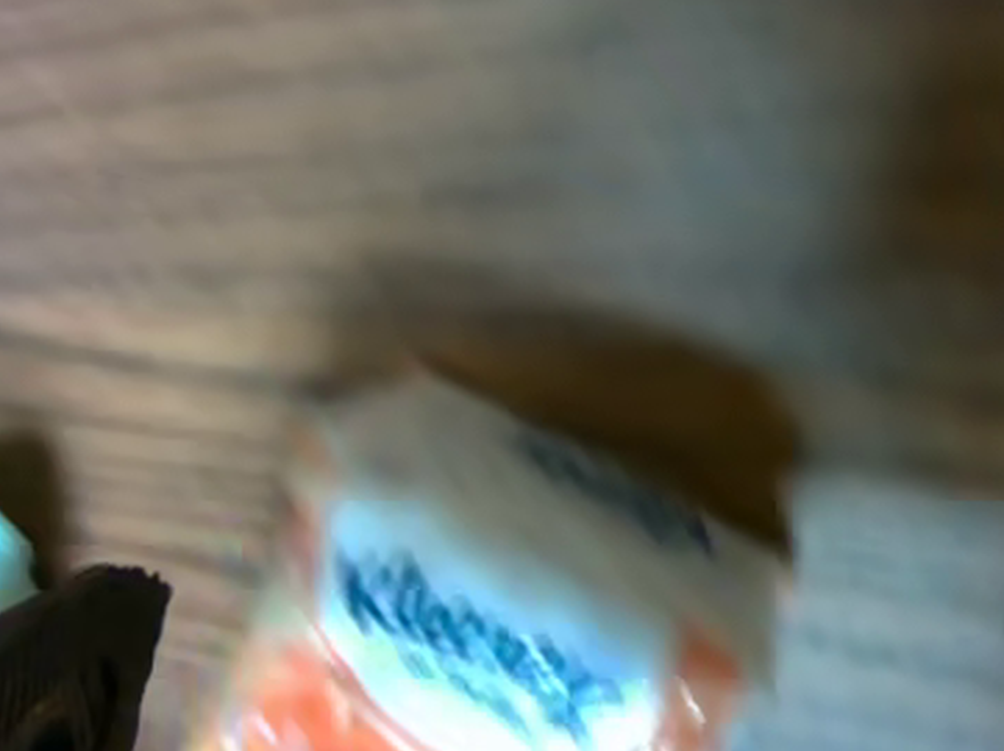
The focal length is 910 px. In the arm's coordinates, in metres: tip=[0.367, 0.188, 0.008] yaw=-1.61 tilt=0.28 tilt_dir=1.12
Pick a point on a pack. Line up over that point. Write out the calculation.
Pack: at (518, 627)
Spot straight below the gripper: (588, 616)
Error right in the image: about -0.003 m
Error up in the image: about 0.007 m
Image right, in the arm's axes = (cos(yaw), sin(yaw)) = (cos(-1.61), sin(-1.61)) = (-0.039, -0.999)
Image up, in the arm's axes = (-sin(yaw), cos(yaw)) = (0.999, -0.039)
Move = error right * image right + error up * image up = -0.003 * (-0.039, -0.999) + 0.007 * (0.999, -0.039) = (0.007, 0.003) m
New position = tip + move = (0.367, 0.188) + (0.007, 0.003) = (0.374, 0.191) m
Distance to move = sqrt(0.007^2 + 0.003^2) = 0.008 m
Lined up before moving (within 0.02 m)? 0.008 < 0.02, so yes
